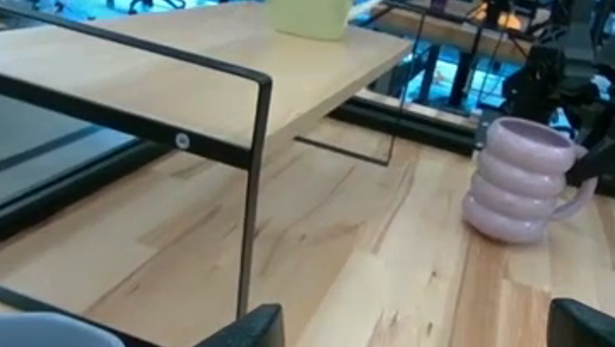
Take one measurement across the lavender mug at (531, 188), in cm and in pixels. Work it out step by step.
Physical size ~ 12.1 cm
Edges: (513, 242), (551, 129)
Size in pixels = sqrt((551 - 513)**2 + (242 - 129)**2) = 119 px
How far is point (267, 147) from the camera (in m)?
0.276
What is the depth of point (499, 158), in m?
0.525
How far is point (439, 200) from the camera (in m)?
0.614
